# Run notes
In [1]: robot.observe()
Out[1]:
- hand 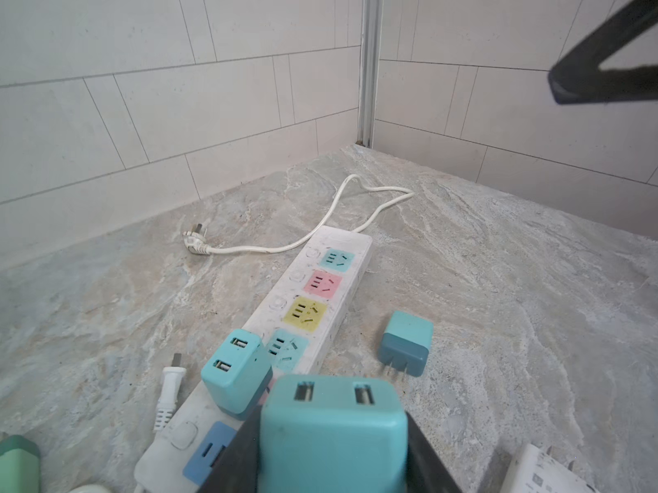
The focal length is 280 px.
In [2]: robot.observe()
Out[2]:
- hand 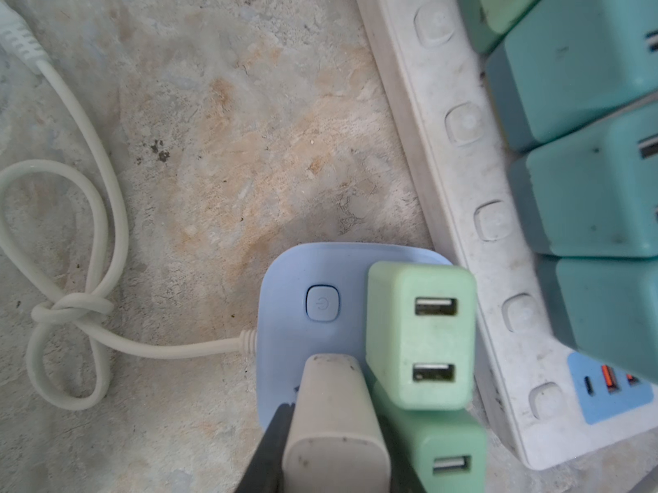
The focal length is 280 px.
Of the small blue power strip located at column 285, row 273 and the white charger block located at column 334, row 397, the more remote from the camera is the small blue power strip.
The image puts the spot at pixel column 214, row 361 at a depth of 151 mm.
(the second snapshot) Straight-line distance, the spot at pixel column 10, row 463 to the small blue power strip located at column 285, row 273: 194 mm.
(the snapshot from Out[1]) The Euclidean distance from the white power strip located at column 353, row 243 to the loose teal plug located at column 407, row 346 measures 145 mm.
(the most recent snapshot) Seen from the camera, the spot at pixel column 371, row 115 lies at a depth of 149 mm.
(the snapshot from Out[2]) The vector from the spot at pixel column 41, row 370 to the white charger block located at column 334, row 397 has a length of 173 mm.
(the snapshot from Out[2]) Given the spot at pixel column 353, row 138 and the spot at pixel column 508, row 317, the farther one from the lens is the spot at pixel column 353, row 138.
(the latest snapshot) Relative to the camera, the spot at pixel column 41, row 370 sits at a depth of 147 mm.
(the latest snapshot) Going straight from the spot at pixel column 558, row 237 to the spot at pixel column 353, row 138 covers 100 mm.
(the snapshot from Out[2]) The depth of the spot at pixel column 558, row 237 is 106 mm.
